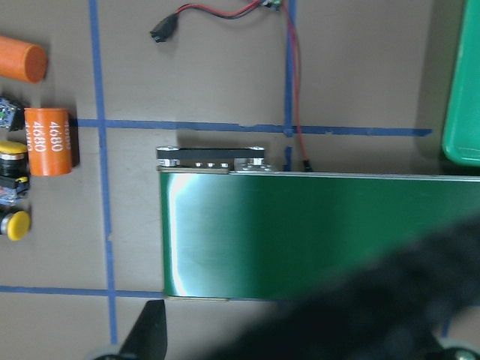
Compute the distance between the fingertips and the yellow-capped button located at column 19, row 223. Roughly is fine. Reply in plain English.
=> The yellow-capped button located at column 19, row 223 is located 42 centimeters from the end effector's fingertips.
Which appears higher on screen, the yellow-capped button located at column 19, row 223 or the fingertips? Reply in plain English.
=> In the 2D image, the yellow-capped button located at column 19, row 223 appears higher than the fingertips.
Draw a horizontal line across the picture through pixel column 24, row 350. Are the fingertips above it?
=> Yes.
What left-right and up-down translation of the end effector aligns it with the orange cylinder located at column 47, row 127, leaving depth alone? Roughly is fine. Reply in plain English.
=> For the TCP to aim directly at the orange cylinder located at column 47, row 127, the required in-plane correction is 24 centimeters left and 9 centimeters up.
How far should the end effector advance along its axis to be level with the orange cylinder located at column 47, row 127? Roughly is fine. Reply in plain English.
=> Ignoring sideways offset, the orange cylinder located at column 47, row 127 is ahead of the fingertips along the gripper's axis by 26 centimeters.
